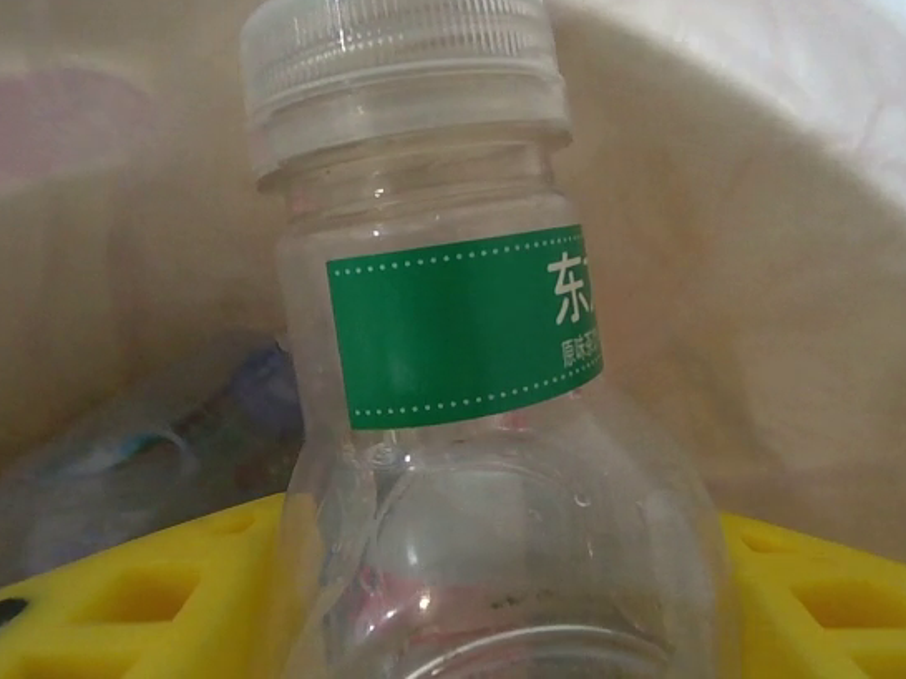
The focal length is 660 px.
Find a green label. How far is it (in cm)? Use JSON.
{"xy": [457, 331], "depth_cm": 7.2}
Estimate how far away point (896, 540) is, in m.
0.105
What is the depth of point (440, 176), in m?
0.077
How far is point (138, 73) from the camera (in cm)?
13.3
